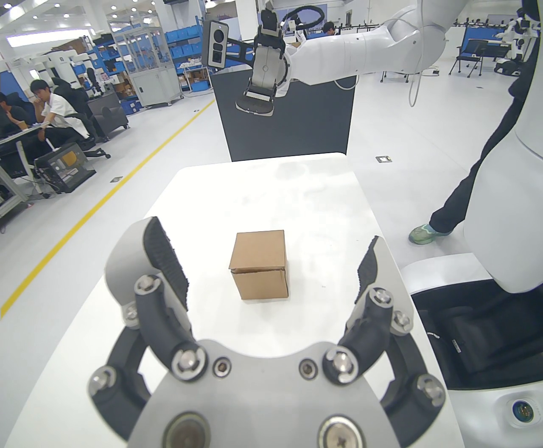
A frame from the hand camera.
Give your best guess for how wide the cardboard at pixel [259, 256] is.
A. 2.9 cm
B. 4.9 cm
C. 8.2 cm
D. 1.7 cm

C

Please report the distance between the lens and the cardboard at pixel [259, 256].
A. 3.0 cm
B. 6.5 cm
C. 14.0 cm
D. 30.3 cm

D

